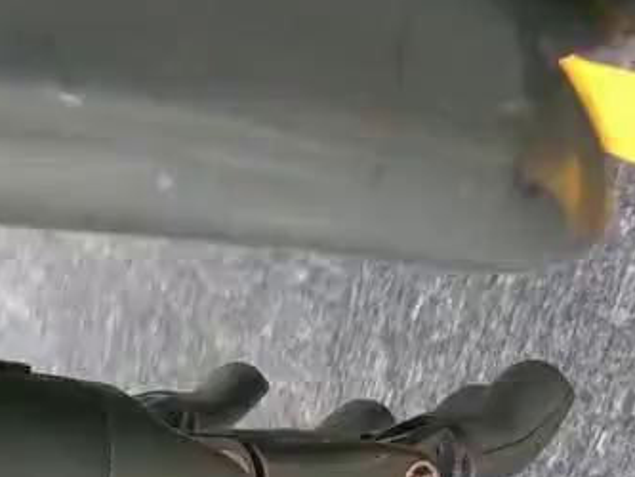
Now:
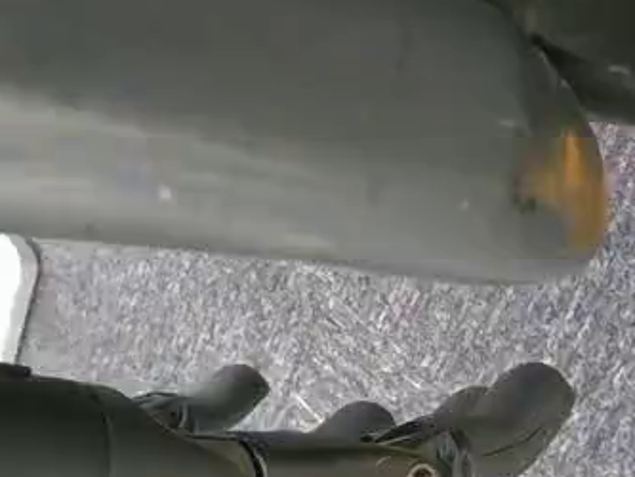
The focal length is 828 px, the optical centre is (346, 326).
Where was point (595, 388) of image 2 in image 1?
[582, 458]
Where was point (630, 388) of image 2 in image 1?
[615, 453]
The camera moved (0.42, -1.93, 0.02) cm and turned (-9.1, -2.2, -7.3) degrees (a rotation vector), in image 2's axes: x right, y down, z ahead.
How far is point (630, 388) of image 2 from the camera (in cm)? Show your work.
Same point in image 1: (615, 453)
Lens distortion: small
With the camera's turn undone = (615, 453) rotated by (9.1, 2.2, 7.3) degrees = (636, 357)
Parallax in y = 357 - 388 = -31 px
Pixels from centre = 357 - 326 = 31 px
Depth = (focal length * move down - pixels from centre * move ahead) / parallax = (828 * (-1.93) - 31 * 0.02) / (-31) = (-1598.04 - 0.62) / (-31) = -1598.66 / (-31) = 51.6 cm
